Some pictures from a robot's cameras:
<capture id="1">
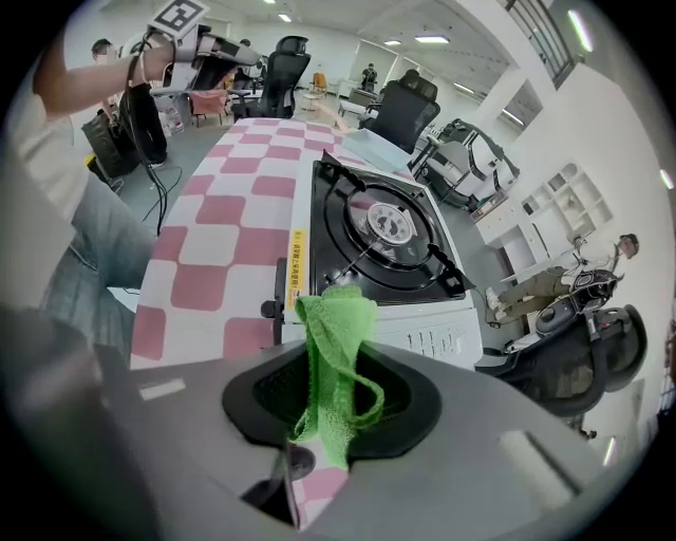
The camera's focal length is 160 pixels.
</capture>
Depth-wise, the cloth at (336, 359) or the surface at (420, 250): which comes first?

cloth at (336, 359)

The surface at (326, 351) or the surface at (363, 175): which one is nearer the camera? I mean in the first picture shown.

surface at (326, 351)

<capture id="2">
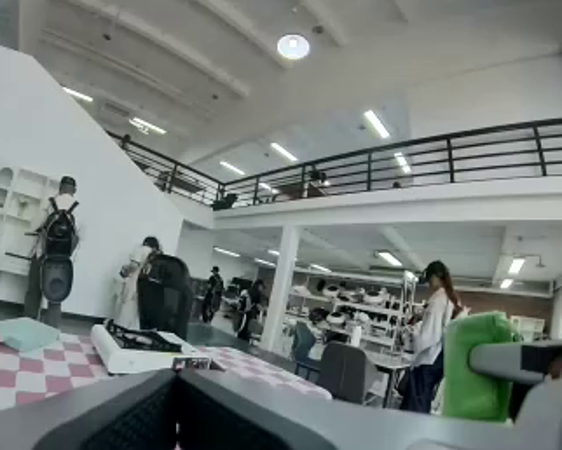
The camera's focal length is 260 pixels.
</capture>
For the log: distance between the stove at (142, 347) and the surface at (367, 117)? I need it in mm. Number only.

7032

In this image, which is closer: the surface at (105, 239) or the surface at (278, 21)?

surface at (105, 239)

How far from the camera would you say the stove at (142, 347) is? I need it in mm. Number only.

622

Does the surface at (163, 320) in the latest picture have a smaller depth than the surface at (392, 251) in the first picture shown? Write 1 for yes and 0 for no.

0

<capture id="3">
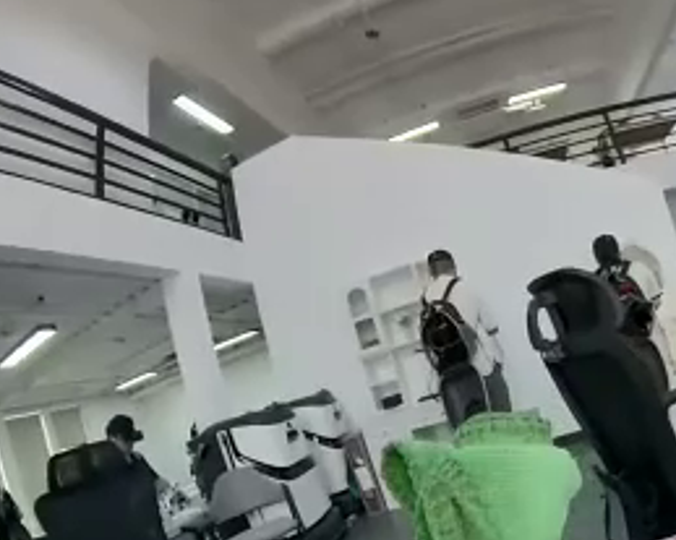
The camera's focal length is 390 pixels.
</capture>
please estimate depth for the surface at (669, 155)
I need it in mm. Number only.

3784

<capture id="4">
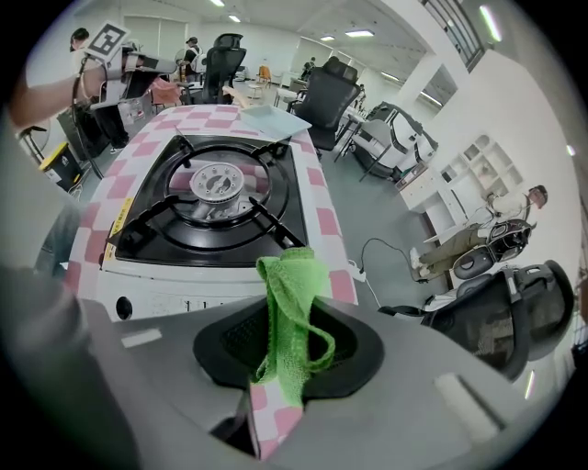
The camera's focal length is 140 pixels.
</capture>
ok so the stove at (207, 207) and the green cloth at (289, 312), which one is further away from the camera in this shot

stove

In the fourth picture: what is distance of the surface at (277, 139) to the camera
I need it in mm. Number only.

363

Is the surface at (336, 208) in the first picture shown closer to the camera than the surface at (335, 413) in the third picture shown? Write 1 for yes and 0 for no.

1

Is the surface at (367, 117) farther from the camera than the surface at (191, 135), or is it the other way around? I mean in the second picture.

surface at (191, 135)

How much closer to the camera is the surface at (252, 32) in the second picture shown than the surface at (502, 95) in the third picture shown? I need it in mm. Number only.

2201

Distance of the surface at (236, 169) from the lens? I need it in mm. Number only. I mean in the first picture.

276

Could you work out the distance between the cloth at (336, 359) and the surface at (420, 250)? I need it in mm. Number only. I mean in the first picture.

179

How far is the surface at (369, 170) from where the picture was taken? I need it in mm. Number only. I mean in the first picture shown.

240

